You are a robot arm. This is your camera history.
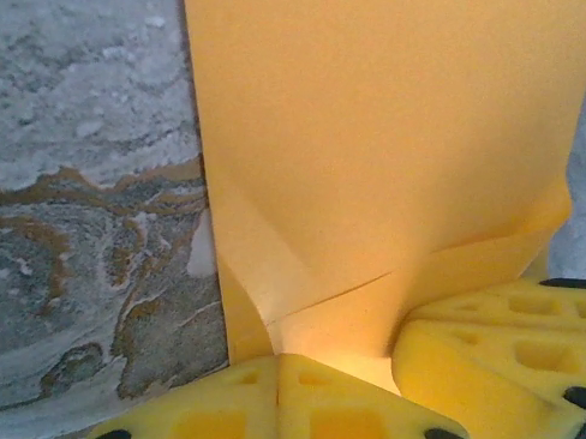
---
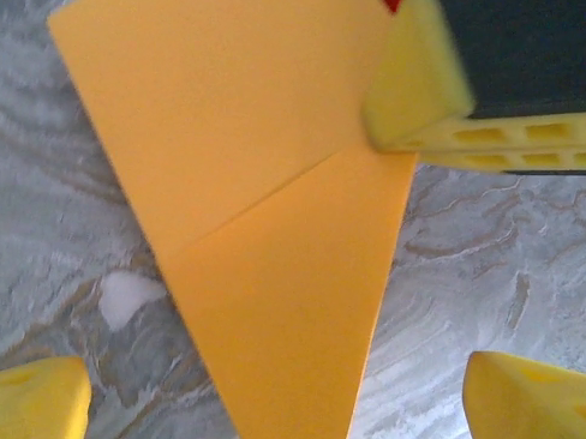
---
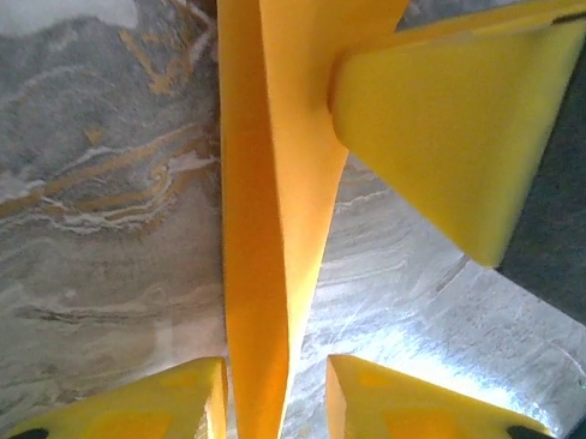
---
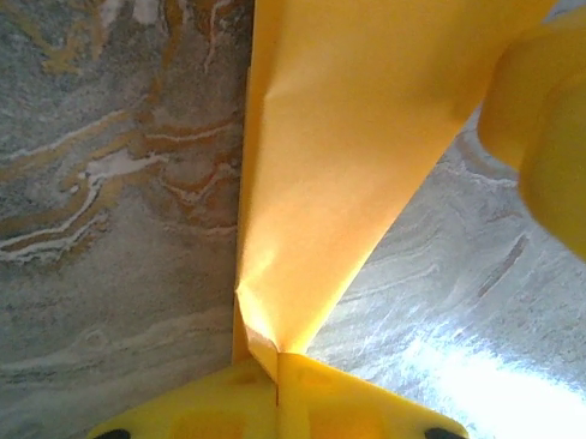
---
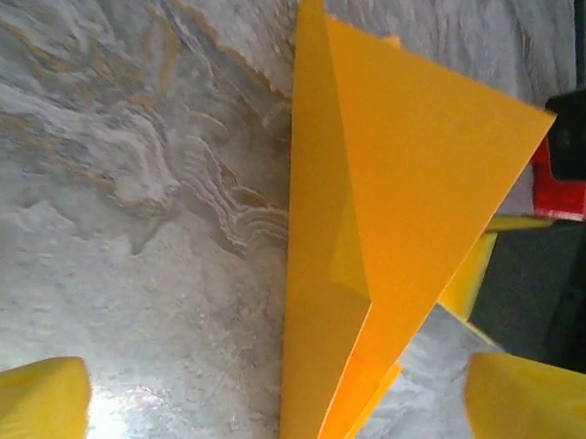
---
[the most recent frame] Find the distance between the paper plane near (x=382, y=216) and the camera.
5.2 inches from the camera.
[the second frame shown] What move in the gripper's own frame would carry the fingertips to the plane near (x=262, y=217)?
I'd say 0.1 inches left, 0.4 inches up and 2.1 inches forward.
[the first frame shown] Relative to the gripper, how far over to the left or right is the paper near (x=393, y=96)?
0.8 inches right, more or less.
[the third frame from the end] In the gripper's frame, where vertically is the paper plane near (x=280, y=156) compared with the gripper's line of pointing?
Looks like 1.5 inches up.
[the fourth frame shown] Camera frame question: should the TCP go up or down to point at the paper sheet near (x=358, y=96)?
Go up.
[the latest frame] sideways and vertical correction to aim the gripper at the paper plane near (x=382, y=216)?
1.2 inches right and 0.4 inches up to line up with the paper plane near (x=382, y=216).
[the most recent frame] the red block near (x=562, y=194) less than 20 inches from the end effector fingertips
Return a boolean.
True
